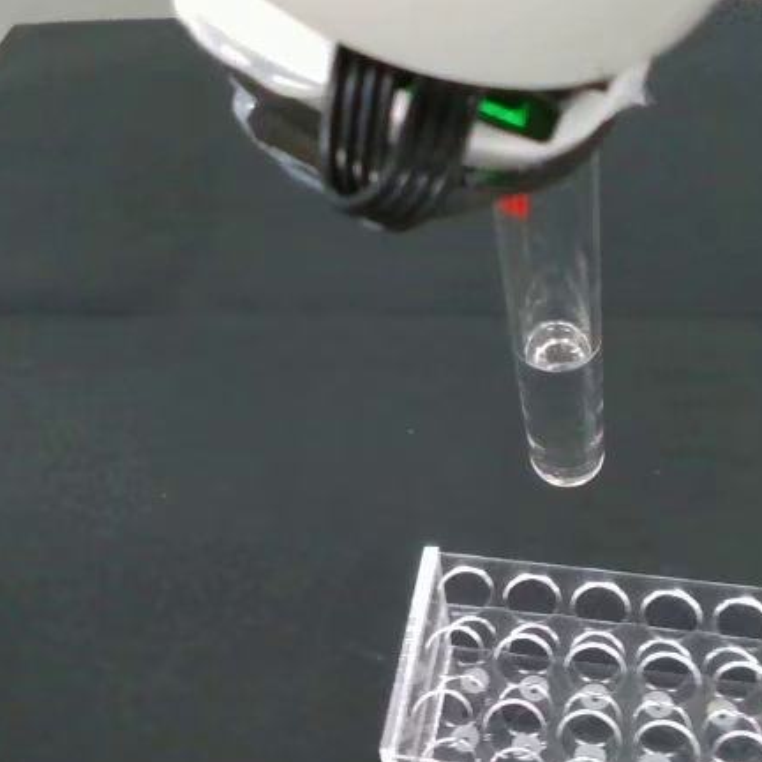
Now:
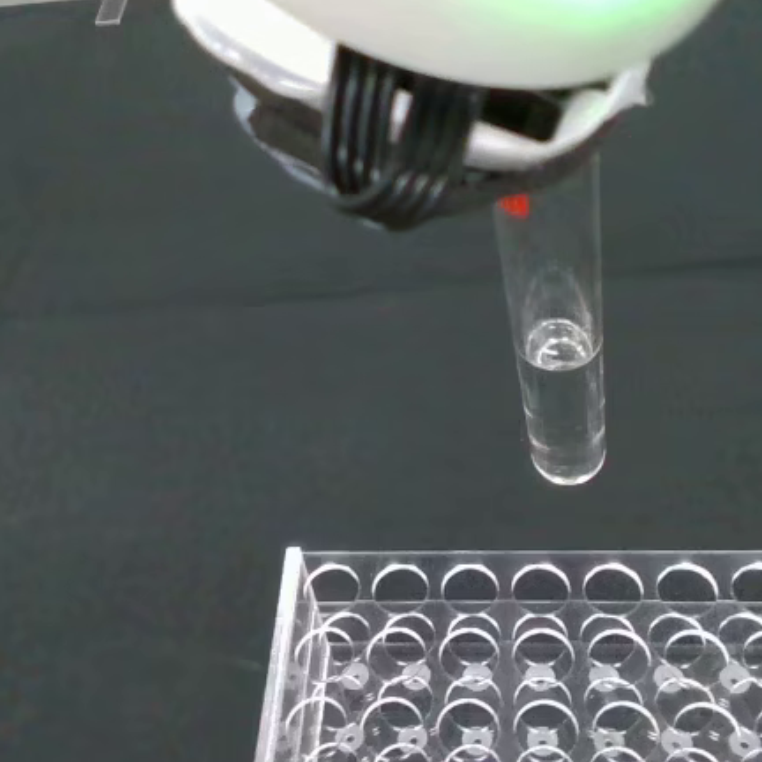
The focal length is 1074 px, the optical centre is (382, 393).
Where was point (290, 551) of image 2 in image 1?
[427, 550]
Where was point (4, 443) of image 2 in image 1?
[163, 425]
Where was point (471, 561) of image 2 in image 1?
[600, 579]
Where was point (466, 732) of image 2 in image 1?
[582, 745]
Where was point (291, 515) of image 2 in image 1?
[425, 518]
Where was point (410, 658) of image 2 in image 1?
[531, 667]
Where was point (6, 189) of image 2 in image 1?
[180, 189]
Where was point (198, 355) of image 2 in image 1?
[347, 358]
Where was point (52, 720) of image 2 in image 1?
[189, 685]
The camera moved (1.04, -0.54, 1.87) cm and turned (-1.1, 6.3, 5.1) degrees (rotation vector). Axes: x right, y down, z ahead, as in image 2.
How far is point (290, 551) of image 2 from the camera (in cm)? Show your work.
Same point in image 1: (427, 550)
Lens distortion: small
With the camera's turn undone = (427, 550) rotated by (1.1, -6.3, -5.1) degrees = (322, 530)
Disparity in x = 322 - 290 = 32 px
Pixels from centre = 322 - 382 = -60 px
Depth = (focal length · move right - pixels from centre · move ahead) / disparity = (1074 · 1.04 - (-60) · 1.87) / 32 = (1116.96 - (-112.2)) / 32 = 1229.16 / 32 = 38.4 cm
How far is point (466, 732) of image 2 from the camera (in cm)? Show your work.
Same point in image 1: (582, 745)
Lens distortion: small
With the camera's turn undone = (582, 745) rotated by (1.1, -6.3, -5.1) degrees = (490, 703)
Disparity in y = 703 - 732 = -29 px
Pixels from centre = 703 - 393 = 310 px
Depth = (focal length · move down - pixels from centre · move ahead) / disparity = (1074 · (-0.54) - 310 · 1.87) / (-29) = (-579.96 - 579.7) / (-29) = -1159.66 / (-29) = 40.0 cm
